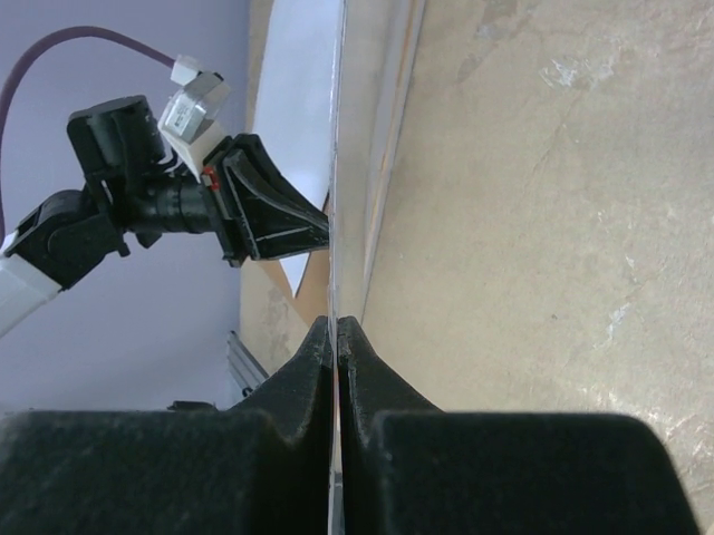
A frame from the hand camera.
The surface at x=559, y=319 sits 26.8 cm from the camera.
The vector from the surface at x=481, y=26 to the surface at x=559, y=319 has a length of 19.2 cm.
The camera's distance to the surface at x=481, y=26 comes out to 31.5 cm.
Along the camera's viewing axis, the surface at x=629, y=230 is 23.2 cm out.
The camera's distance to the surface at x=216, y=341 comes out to 88.7 cm.
